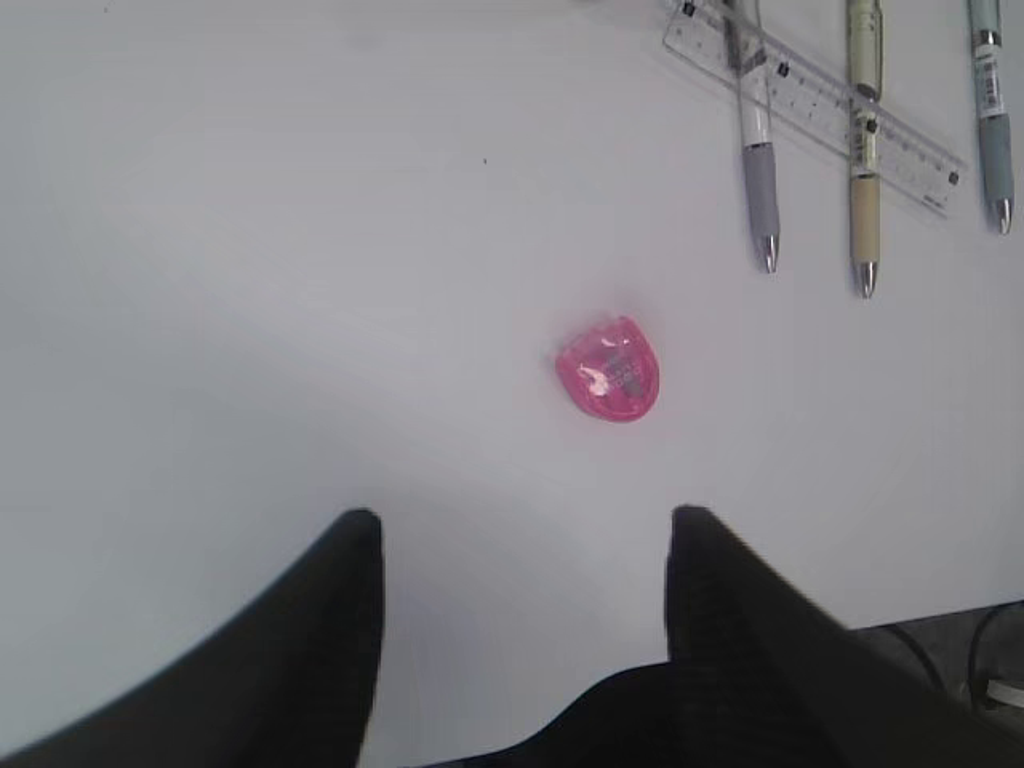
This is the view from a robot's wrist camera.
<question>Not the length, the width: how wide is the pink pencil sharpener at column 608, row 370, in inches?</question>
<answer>1.5 inches</answer>
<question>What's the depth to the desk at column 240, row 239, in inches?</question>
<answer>11.5 inches</answer>
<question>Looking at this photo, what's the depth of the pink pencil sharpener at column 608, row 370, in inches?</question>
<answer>12.5 inches</answer>
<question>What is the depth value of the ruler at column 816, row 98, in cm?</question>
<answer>35.4 centimetres</answer>
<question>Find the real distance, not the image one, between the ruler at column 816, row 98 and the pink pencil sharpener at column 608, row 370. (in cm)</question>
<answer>15.8 centimetres</answer>
